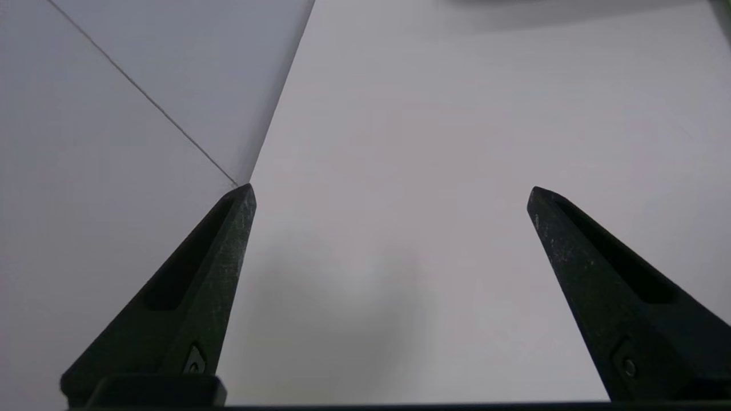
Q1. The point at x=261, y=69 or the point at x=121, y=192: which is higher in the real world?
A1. The one that's higher is the point at x=121, y=192.

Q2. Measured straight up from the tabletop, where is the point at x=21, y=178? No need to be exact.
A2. Measured up from the tabletop, the point at x=21, y=178 is at 15 cm.

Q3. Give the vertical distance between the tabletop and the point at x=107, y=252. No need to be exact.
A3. Relative to the tabletop, the height of the point at x=107, y=252 is 9 cm.

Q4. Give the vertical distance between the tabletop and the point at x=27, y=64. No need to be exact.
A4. Measured up from the tabletop, the point at x=27, y=64 is at 18 cm.

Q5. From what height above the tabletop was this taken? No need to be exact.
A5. The lens's height over the tabletop is 26 cm.

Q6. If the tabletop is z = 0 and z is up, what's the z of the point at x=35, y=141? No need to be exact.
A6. Measured up from the tabletop, the point at x=35, y=141 is at 16 cm.

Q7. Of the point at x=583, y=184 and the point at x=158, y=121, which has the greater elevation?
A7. Of the point at x=583, y=184 and the point at x=158, y=121, the point at x=158, y=121 is higher.

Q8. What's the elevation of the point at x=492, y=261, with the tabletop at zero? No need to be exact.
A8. Measured up from the tabletop, the point at x=492, y=261 is at 0 cm.

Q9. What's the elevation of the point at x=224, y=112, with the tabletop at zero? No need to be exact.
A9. The point at x=224, y=112 is 5 cm above the tabletop.

